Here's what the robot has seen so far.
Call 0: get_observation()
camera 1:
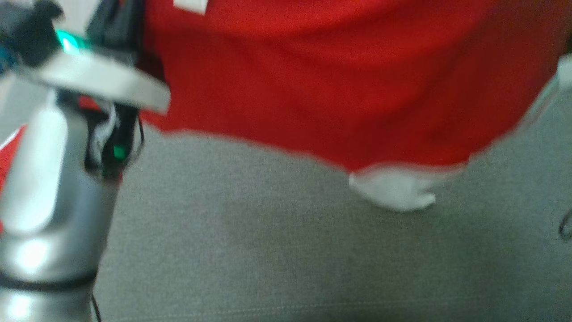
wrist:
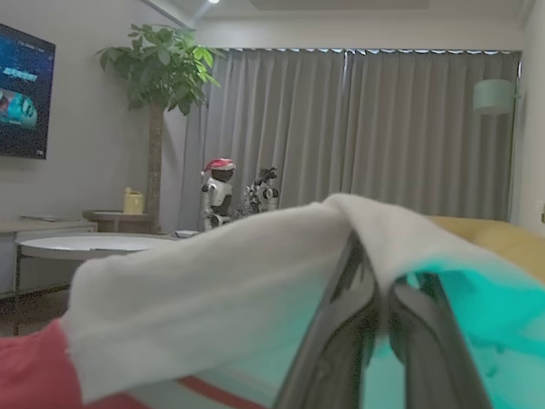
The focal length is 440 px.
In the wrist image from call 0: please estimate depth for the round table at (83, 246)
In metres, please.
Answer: around 2.4 m
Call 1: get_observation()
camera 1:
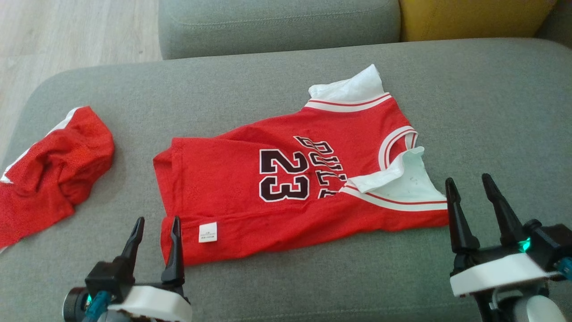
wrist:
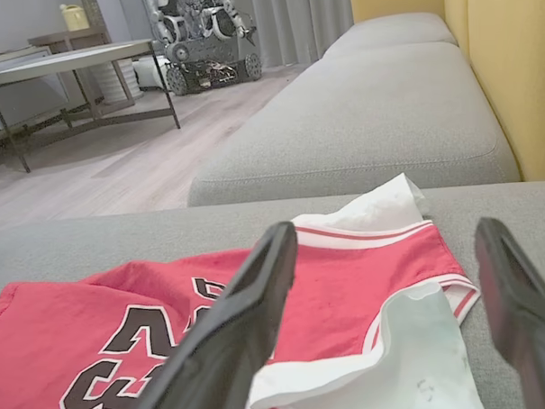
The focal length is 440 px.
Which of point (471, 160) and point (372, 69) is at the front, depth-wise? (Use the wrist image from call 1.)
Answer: point (471, 160)
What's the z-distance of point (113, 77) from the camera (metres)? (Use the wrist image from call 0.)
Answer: around 3.7 m
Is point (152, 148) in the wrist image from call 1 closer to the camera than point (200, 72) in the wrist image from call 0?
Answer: yes
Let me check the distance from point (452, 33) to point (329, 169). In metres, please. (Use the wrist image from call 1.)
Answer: around 1.4 m
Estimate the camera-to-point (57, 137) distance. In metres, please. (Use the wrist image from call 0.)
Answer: around 3.2 m
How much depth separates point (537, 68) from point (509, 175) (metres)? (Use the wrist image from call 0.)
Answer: around 0.9 m
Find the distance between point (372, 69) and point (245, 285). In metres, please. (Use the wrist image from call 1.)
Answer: around 1.2 m
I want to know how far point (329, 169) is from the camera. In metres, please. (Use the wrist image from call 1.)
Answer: around 0.7 m
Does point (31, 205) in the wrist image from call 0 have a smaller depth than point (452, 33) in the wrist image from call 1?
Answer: no
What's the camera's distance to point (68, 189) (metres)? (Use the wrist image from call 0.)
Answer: around 3.4 m
